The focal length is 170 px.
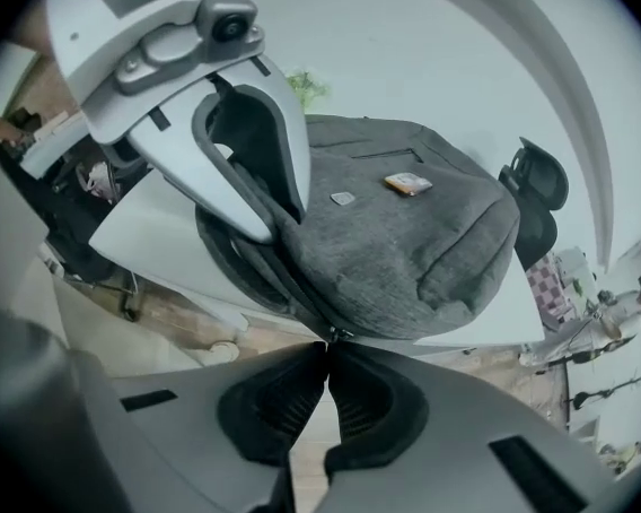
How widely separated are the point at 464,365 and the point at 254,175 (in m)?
1.530

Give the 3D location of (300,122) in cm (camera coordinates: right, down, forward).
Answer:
(-1.5, -9.6, 10.5)

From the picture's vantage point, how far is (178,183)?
70 mm

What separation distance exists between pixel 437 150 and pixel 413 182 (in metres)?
0.198

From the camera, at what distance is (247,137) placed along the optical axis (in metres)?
0.107

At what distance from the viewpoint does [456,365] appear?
2.755 feet

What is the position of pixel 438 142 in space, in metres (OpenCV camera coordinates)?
(0.249, -0.245, 0.277)

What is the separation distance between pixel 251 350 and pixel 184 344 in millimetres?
348

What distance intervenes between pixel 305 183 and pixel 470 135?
89.4cm

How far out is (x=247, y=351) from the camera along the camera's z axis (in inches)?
28.27

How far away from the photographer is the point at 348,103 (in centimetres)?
52.1

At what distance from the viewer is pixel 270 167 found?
114 millimetres

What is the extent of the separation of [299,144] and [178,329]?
1.011 m

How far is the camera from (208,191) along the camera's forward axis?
0.078m

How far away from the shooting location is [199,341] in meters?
0.688

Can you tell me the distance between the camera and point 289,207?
0.399 ft

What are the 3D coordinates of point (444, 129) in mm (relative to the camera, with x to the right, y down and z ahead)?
(511, -539, 514)

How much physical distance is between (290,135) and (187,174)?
0.070m
